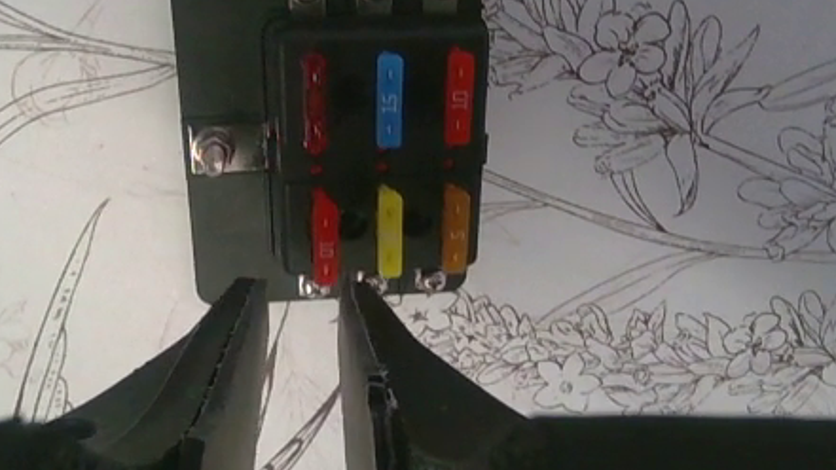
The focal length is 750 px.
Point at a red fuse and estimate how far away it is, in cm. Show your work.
Pixel: (461, 65)
Edges: (457, 145), (462, 50)
Size in pixels = √((462 − 457)² + (145 − 50)²) = 95 px
Physical size ≈ 2.1 cm
Depth = focal length × physical size / size in pixels = 750 × 2.1 / 95 = 16.6 cm
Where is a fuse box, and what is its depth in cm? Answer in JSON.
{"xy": [334, 71], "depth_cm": 15.7}
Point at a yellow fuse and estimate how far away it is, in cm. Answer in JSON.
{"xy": [389, 235], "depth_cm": 16.8}
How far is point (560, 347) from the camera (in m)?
0.212
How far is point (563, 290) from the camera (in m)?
0.206
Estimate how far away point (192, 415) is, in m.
0.080
